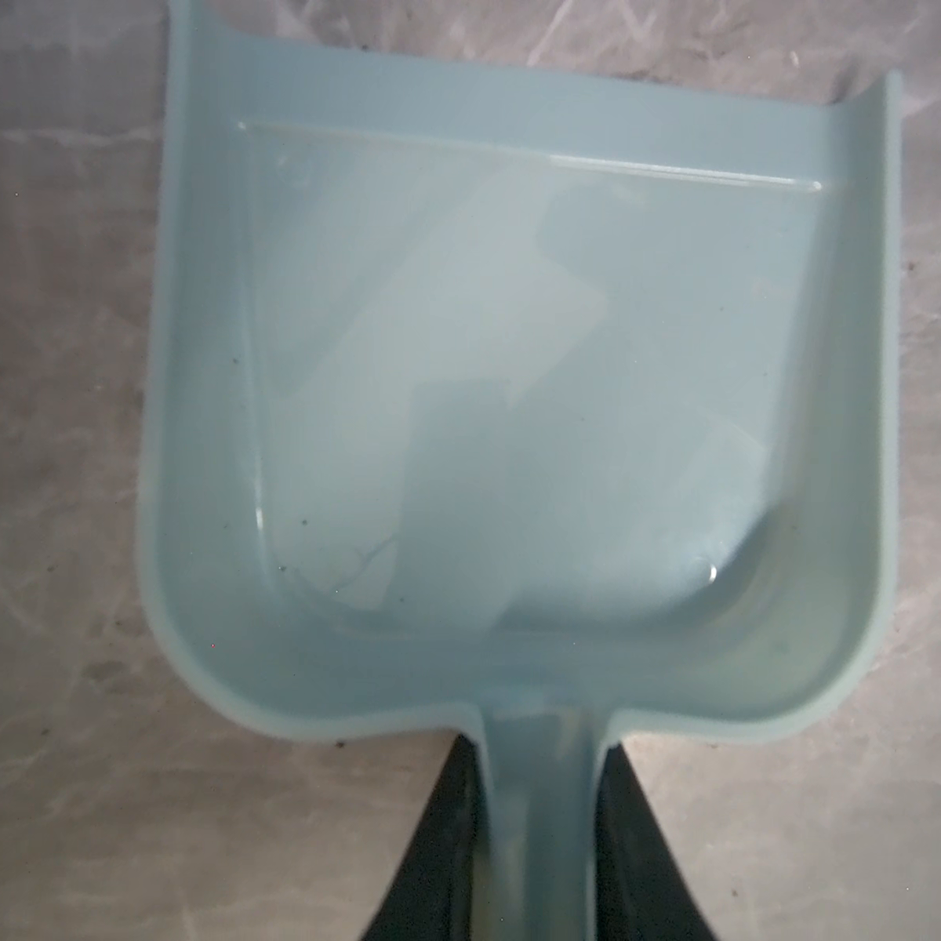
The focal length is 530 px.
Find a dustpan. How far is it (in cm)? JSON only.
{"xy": [516, 492], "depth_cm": 10.6}
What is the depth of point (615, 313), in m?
0.106
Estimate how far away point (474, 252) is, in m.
0.103
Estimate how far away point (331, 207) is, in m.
0.101
